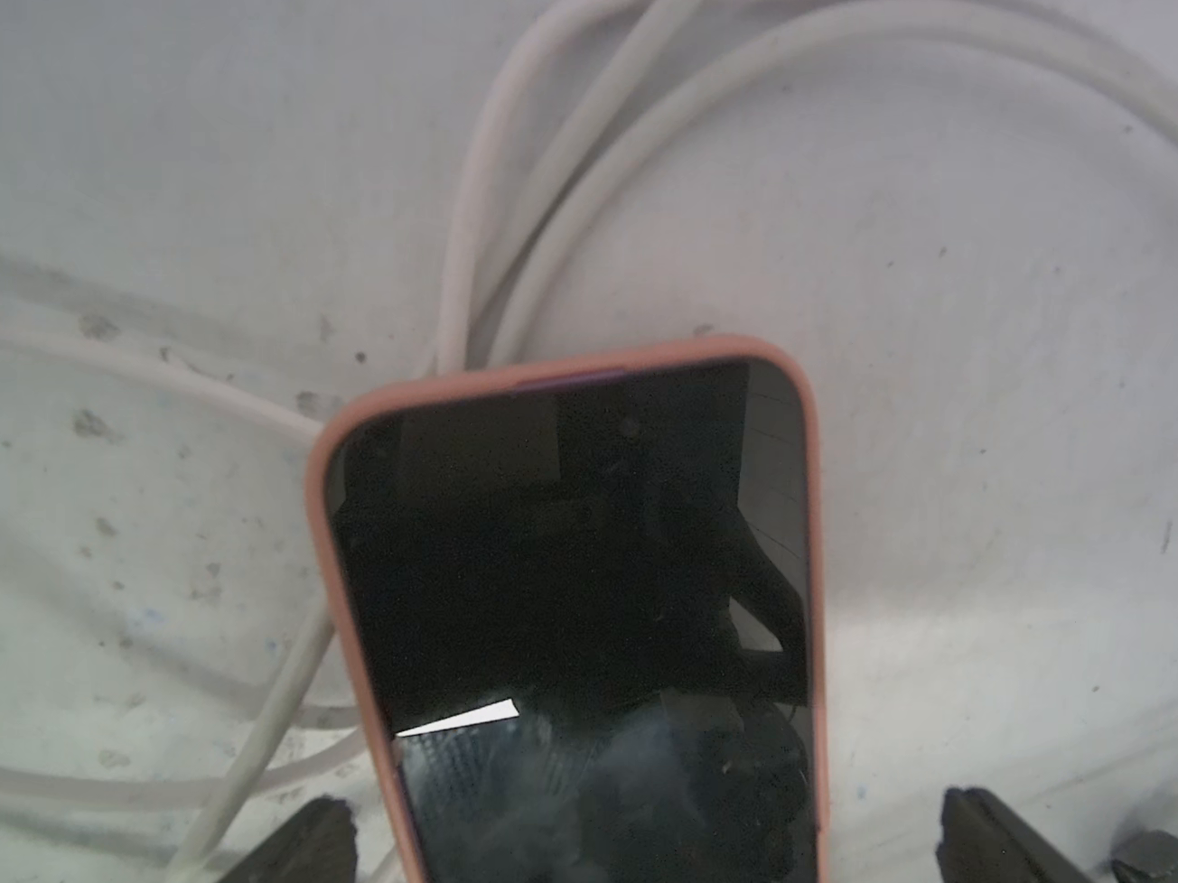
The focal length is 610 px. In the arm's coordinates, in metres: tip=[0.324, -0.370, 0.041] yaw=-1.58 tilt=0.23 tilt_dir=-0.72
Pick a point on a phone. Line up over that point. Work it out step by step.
Phone: at (568, 518)
Going straight down, the gripper lands at: (623, 799)
Error right in the image ≈ -0.007 m
Error up in the image ≈ 0.045 m
Image right, in the arm's axes = (cos(yaw), sin(yaw)) = (cos(-1.58), sin(-1.58)) = (-0.009, -1.000)
Image up, in the arm's axes = (-sin(yaw), cos(yaw)) = (1.000, -0.009)
Move = error right · image right + error up · image up = -0.007 · (-0.009, -1.000) + 0.045 · (1.000, -0.009) = (0.045, 0.007) m
Goal = tip + move = (0.324, -0.370) + (0.045, 0.007) = (0.369, -0.363) m
Length of the move = √(0.045² + 0.007²) = 0.046 m
Lined up before moving (within 0.02 m)? 0.046 ≥ 0.02, so no
